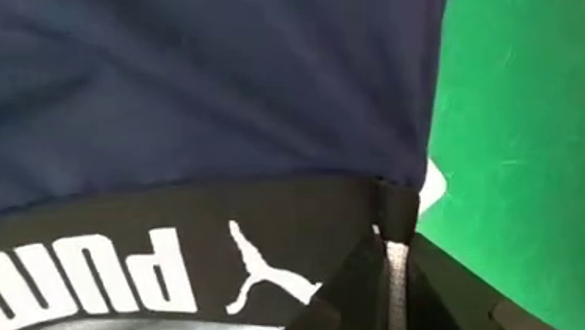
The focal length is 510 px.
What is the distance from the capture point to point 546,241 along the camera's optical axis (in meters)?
0.254

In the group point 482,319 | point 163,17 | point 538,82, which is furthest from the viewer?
point 538,82

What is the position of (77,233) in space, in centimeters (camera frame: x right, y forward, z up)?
(-7.0, 17.2, -2.3)

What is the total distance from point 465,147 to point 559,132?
5.1 cm

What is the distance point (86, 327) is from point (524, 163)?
194 mm

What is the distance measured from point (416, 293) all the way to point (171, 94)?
107 millimetres

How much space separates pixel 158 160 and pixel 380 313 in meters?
0.113

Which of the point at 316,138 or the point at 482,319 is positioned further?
the point at 316,138

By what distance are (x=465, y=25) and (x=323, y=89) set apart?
0.070 m

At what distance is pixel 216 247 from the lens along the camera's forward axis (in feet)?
0.585

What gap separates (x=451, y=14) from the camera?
19.1cm

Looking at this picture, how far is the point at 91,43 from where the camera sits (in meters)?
0.155

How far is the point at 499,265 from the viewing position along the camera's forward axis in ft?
0.824

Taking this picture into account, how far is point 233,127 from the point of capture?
6.69 inches

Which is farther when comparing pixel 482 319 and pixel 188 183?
pixel 188 183

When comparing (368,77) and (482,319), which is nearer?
(482,319)

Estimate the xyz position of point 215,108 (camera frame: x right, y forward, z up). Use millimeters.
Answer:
(-24, 167, 18)

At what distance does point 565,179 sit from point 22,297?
9.29 inches

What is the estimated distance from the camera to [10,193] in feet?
0.546

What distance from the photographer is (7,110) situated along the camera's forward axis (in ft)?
0.521

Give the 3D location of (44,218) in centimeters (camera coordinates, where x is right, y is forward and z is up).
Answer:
(-7.9, 17.0, -1.7)

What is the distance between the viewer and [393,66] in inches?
6.57

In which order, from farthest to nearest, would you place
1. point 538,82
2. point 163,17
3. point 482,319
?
point 538,82 → point 163,17 → point 482,319
